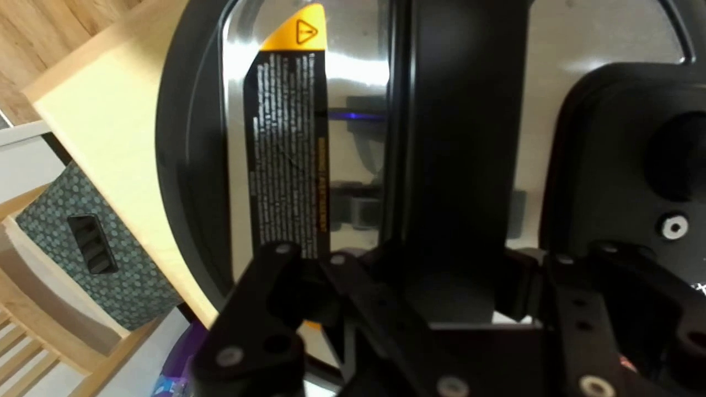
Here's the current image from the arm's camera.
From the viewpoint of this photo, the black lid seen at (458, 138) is 5.6 inches away.
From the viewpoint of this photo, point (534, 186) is 7.0 inches away.
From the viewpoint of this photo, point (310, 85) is 6.7 inches away.
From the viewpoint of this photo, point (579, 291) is 4.1 inches away.
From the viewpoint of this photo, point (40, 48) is 50.4 inches away.
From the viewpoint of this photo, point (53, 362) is 37.9 inches away.
